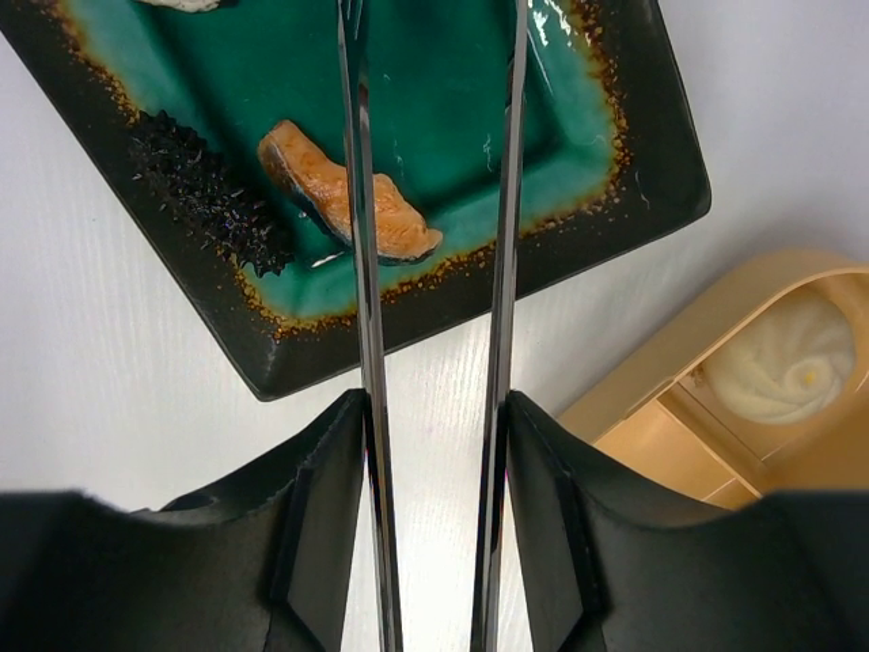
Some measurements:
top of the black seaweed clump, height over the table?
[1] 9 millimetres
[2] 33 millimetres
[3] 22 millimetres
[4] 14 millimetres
2
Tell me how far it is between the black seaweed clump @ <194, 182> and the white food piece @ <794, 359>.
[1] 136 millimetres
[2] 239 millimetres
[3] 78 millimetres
2
